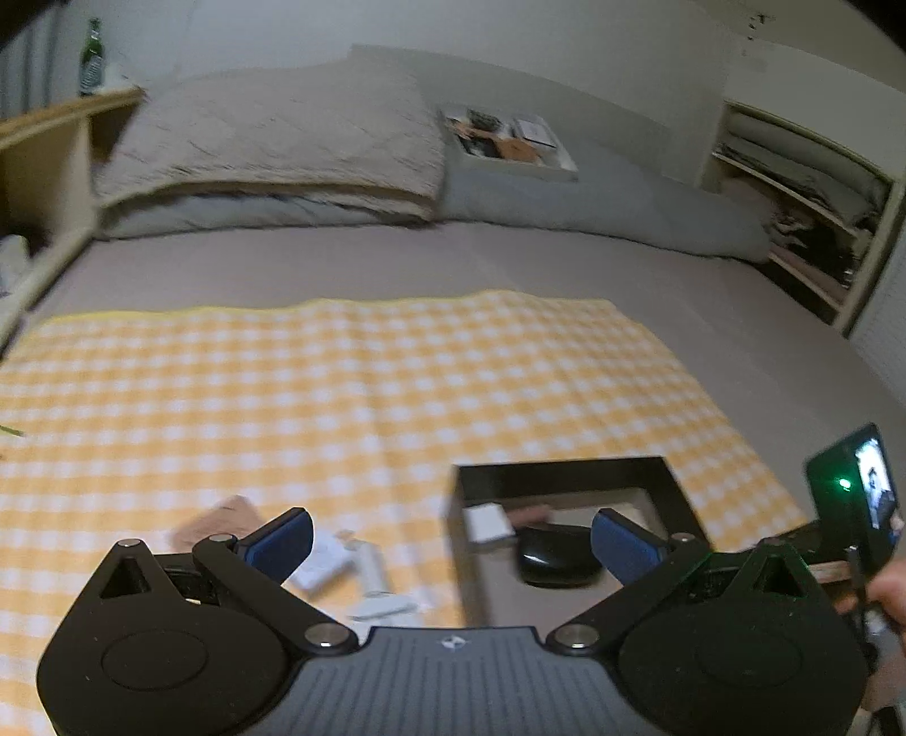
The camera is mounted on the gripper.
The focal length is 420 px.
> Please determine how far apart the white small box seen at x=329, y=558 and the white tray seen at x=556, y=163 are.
about 101.4 cm
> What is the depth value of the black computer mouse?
about 30.4 cm
